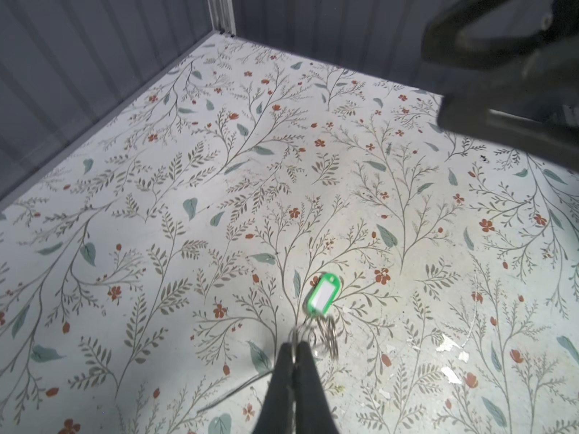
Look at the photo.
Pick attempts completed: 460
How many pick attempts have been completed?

460 pick attempts have been completed.

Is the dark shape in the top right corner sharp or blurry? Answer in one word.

Blurry

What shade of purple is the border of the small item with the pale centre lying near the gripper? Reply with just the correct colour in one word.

Green

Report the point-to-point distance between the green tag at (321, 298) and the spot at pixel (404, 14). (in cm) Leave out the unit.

50.2

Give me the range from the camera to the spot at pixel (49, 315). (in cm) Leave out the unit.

24.8

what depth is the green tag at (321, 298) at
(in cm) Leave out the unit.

25.7

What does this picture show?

A gripper reaches over a pale surface patterned with leaves and flowers, where a small green item with a pale centre lies near its tip.

